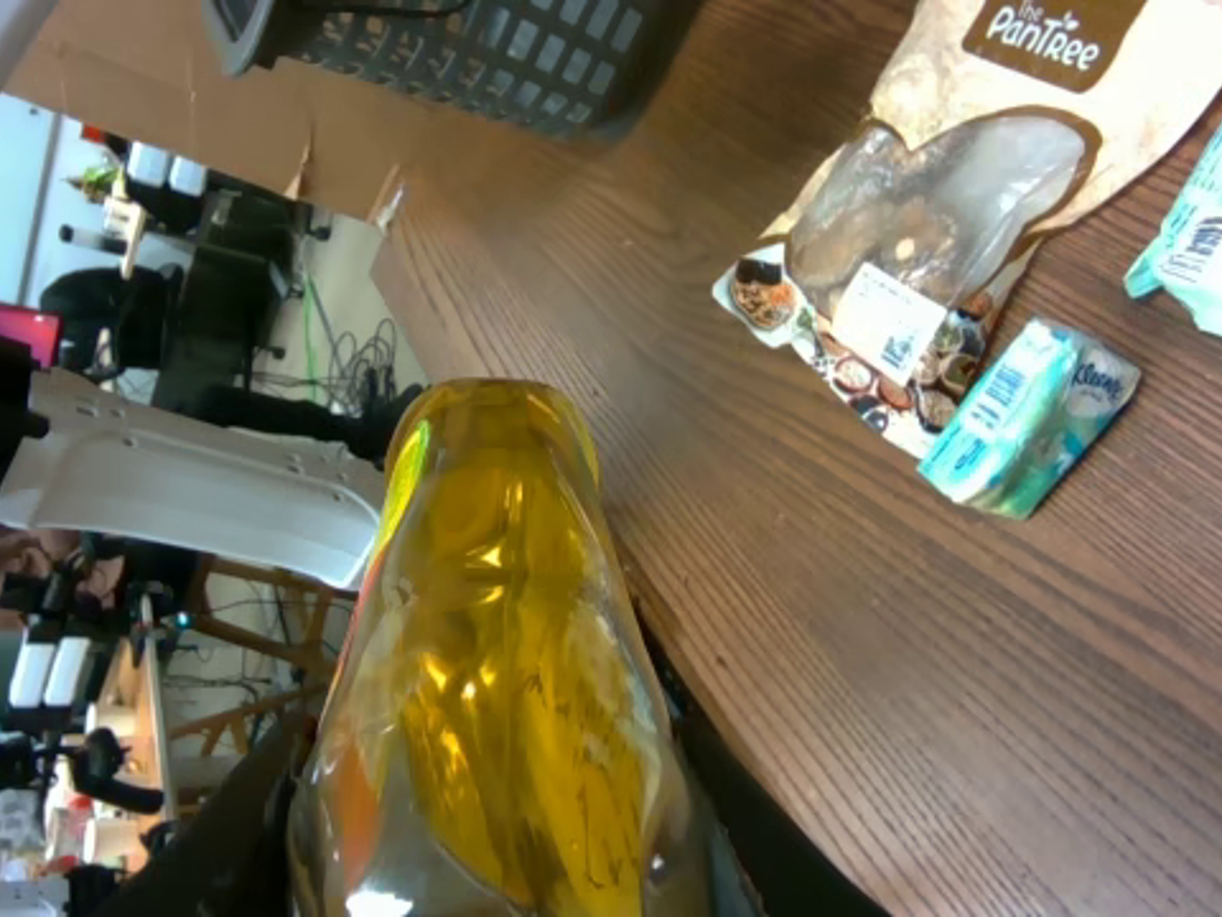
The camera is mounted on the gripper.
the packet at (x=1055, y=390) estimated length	7.4 cm.
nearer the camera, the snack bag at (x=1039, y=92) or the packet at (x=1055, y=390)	The packet.
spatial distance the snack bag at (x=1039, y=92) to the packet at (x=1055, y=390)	15.1 cm.
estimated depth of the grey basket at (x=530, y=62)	54.9 cm.
